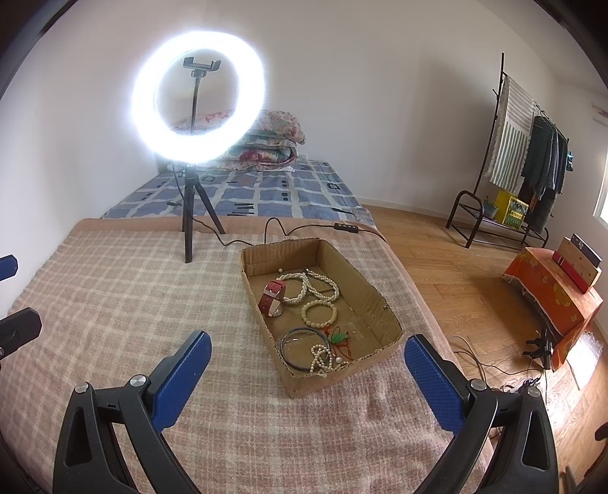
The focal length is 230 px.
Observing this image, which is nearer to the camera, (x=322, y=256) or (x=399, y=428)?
(x=399, y=428)

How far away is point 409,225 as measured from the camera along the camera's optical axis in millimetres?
1618

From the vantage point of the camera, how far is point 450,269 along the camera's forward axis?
120.1cm

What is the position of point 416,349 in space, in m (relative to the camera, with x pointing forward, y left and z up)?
(0.091, -0.049, -0.038)

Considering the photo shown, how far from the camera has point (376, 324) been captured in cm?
34.6

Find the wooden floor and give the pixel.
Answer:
(475, 304)

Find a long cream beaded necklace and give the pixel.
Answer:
[315,285]

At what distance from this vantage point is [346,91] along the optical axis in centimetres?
128.3

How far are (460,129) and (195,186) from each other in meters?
2.07

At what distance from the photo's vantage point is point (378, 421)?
9.39 inches

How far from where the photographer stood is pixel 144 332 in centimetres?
29.3

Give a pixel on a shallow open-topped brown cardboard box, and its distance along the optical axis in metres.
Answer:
[323,304], 0.397 metres

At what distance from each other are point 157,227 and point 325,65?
149.3cm

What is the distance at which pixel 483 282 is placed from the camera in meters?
1.14

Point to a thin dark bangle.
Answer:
(302, 348)

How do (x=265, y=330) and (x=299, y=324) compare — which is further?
(x=299, y=324)

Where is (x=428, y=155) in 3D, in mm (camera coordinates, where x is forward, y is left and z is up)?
(1576, -1002, 892)

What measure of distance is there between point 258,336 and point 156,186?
0.94 meters

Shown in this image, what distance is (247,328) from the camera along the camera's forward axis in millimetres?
339

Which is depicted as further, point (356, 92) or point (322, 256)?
point (356, 92)

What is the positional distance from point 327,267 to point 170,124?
130.9 centimetres

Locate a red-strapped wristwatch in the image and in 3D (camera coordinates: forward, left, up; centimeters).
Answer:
[272,298], at (32.8, 4.8, -4.9)

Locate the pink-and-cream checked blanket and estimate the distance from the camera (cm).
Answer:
[133, 296], 34.3 cm
